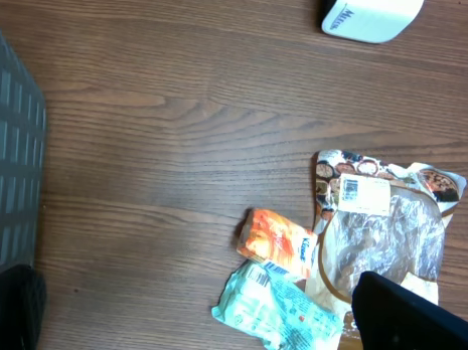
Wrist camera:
sideways move to the white printed label at (363,192) (cm): 17.6 right
fingertip plane to the white printed label at (363,192) (cm): 22.6
